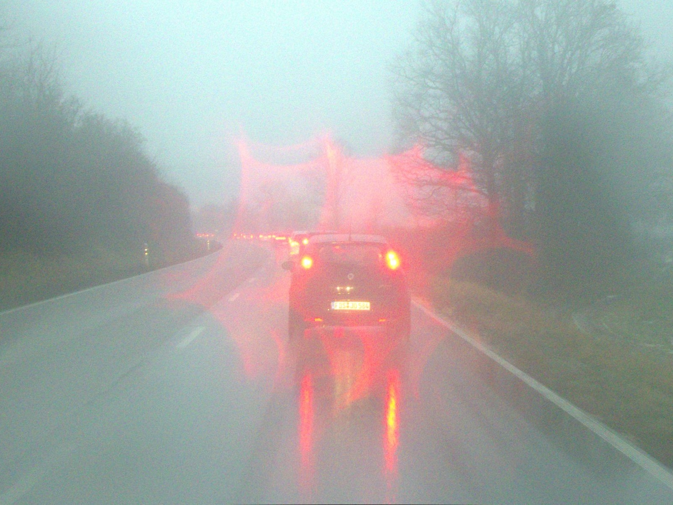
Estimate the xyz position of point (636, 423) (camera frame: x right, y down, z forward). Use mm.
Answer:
(2389, 1350, 11469)

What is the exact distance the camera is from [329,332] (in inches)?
729

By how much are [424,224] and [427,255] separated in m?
0.43

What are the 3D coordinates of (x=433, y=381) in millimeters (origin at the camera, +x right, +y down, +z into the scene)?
(1242, 1647, 18539)

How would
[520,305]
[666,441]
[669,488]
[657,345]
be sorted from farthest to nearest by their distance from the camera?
1. [520,305]
2. [657,345]
3. [666,441]
4. [669,488]

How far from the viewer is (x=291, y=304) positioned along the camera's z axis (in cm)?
1836

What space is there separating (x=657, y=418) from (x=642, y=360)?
4.10 meters

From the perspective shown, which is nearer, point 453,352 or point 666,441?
point 666,441

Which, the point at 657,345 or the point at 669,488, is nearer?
the point at 669,488

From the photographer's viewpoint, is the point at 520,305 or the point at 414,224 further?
the point at 520,305

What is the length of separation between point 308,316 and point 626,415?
712cm

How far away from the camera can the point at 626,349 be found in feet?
58.0

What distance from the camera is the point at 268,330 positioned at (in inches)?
721

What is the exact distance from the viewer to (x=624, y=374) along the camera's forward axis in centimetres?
1469

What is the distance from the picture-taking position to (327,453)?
60.2 ft

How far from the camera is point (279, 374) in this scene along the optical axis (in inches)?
731

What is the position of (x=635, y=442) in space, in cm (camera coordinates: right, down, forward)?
(218, 138, 1051)

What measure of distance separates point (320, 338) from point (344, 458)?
155cm

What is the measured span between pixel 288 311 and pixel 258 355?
67cm

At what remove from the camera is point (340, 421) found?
18507 mm

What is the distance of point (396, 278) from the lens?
18.6 meters

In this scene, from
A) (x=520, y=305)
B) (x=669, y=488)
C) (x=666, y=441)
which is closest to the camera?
(x=669, y=488)

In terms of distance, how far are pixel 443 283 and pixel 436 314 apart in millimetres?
402
